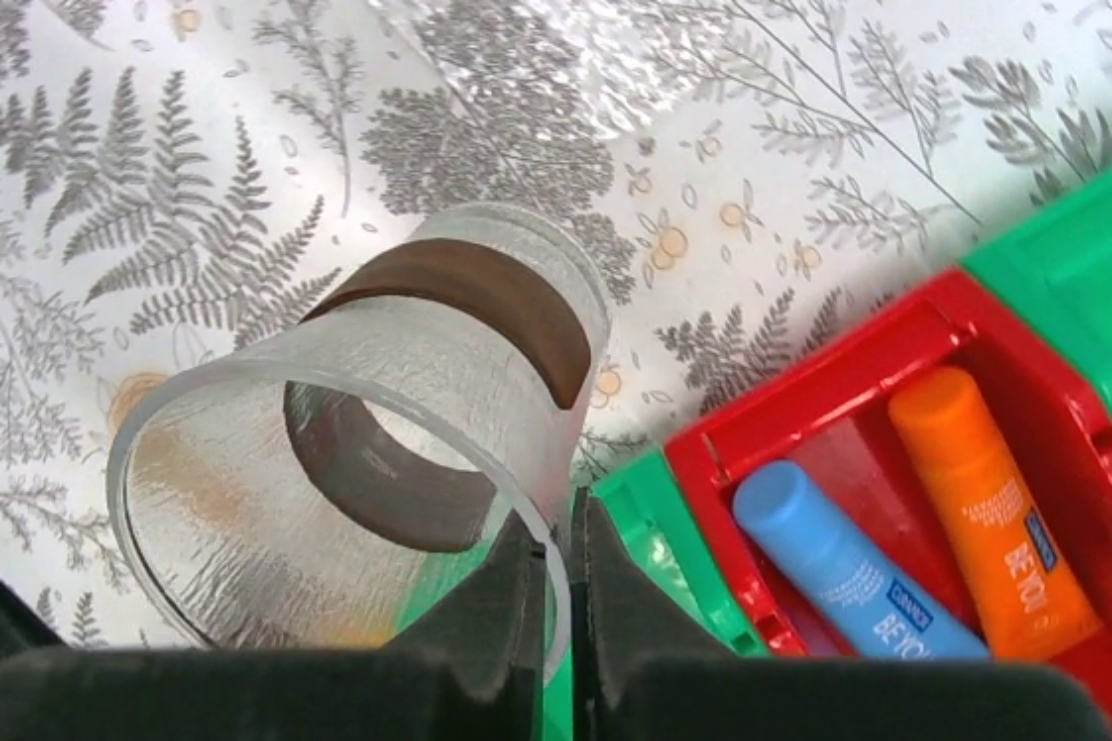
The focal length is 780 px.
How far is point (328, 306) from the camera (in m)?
0.15
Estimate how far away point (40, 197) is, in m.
0.31
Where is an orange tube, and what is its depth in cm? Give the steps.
Location: (1029, 599)
Endpoints: (948, 537), (1030, 493)
Size in the image = sqrt((1030 - 948)^2 + (537 - 493)^2) = 93 px
Physical size: about 3.1 cm
Distance = focal length * physical size / size in the image = 780 * 3.1 / 93 = 26.0 cm
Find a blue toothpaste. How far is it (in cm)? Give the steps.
Location: (879, 609)
Endpoints: (823, 613), (881, 553)
Size in the image = sqrt((881 - 823)^2 + (613 - 553)^2) = 83 px
Physical size: about 2.9 cm
Distance = focal length * physical size / size in the image = 780 * 2.9 / 83 = 27.3 cm
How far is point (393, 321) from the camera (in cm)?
13.7
